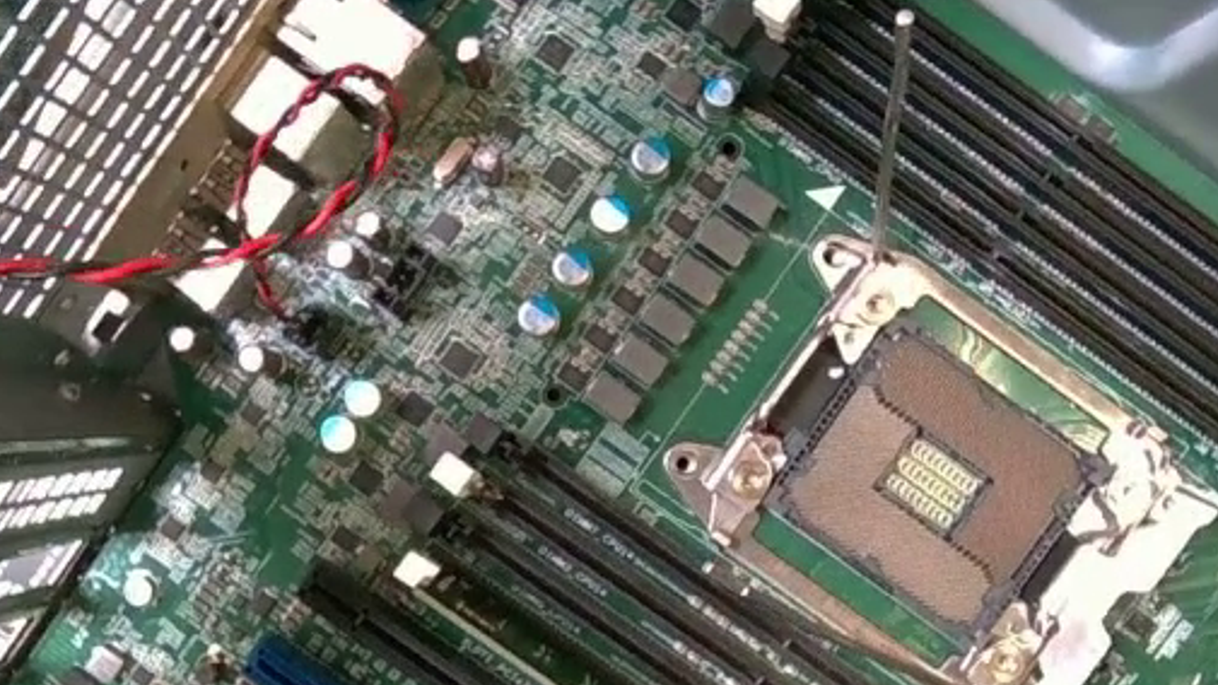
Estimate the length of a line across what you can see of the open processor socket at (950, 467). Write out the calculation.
Physical span ≈ 8.0 cm
Edge pixels: (832, 631), (1041, 343)
Span in pixels = √((1041 − 832)² + (631 − 343)²) = 356 px
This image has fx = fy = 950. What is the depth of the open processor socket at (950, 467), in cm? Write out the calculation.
Depth = focal length × physical span ÷ span in pixels = 950 × 8.0 ÷ 356 = 21.3 cm
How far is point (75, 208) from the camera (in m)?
0.164
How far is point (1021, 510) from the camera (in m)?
0.211
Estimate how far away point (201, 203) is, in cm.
19.7
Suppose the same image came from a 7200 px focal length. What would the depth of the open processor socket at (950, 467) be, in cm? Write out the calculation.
Depth = focal length × physical span ÷ span in pixels = 7200 × 8.0 ÷ 356 = 161.8 cm
